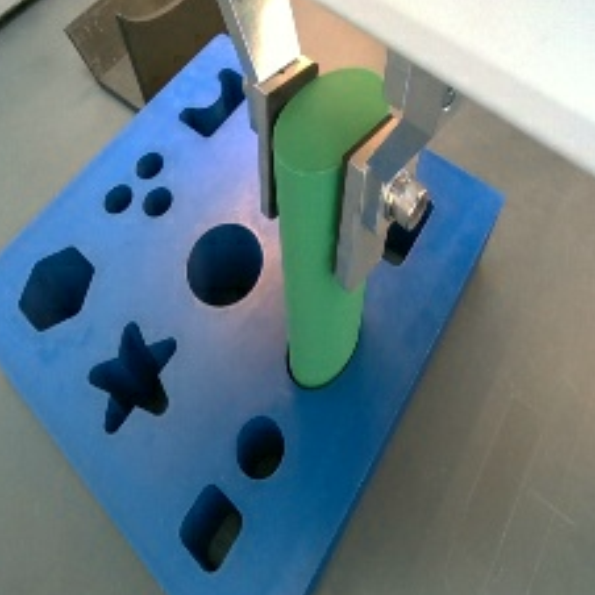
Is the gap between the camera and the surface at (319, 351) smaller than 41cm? yes
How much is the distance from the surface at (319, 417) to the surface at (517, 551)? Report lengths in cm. ~11.9cm
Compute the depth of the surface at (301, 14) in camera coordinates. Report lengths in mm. ~414mm
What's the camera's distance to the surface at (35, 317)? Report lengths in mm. ~240mm
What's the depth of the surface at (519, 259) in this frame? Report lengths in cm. ~28.5cm
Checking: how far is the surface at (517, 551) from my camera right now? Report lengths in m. ~0.211m
